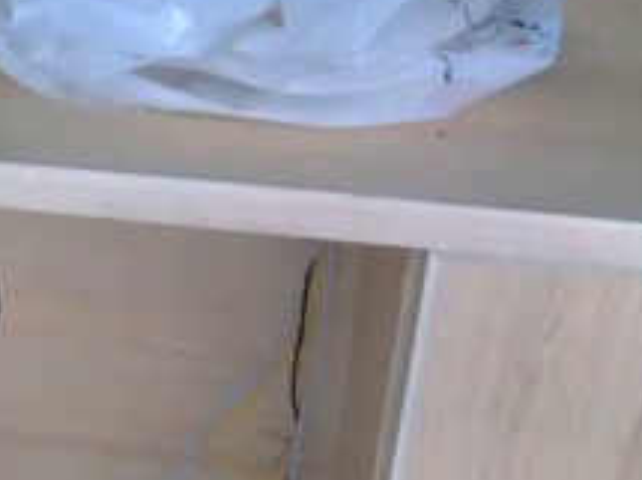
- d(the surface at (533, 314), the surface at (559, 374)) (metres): 0.03
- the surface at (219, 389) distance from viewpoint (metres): 1.02
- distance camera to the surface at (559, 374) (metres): 0.38
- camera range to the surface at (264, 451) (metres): 1.06
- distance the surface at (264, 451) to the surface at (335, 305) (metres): 0.21
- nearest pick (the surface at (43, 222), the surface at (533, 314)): surface at (533, 314)
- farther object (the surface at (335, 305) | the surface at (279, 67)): surface at (335, 305)
